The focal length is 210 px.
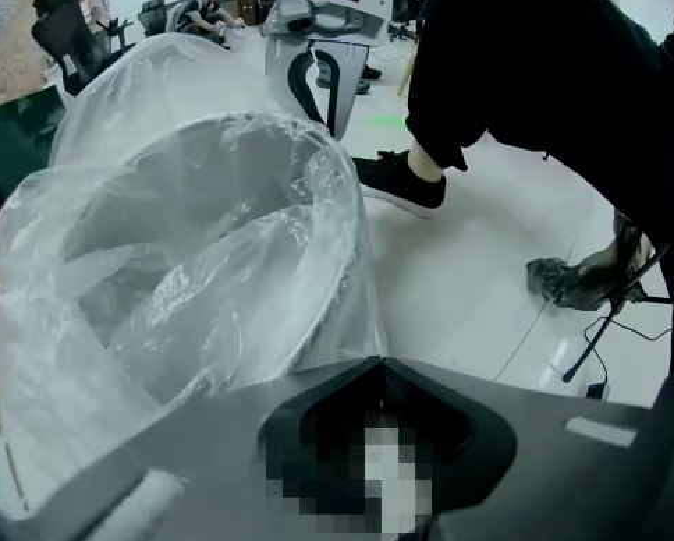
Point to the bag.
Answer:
[208, 258]

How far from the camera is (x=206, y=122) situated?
0.166 m

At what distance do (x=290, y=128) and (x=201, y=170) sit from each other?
10.2 centimetres

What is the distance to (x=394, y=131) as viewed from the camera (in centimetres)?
67.0

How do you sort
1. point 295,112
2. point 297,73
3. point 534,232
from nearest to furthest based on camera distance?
1. point 297,73
2. point 295,112
3. point 534,232

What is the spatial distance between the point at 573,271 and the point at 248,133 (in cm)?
56.0

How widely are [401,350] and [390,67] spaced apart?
5.759 ft

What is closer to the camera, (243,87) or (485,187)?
(485,187)

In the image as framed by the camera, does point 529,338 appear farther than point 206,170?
Yes

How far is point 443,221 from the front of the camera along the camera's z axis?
18.71 inches

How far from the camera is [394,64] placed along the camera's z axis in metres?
1.128

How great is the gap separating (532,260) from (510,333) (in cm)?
24.7

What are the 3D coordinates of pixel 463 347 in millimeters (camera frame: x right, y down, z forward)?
(236, 154, 346)

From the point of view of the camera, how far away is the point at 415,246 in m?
0.443

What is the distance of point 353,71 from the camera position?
0.144 metres

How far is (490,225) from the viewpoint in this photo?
47.2 cm

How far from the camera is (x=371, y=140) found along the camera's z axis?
638mm

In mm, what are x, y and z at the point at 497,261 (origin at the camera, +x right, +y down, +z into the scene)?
(393, -19, 424)
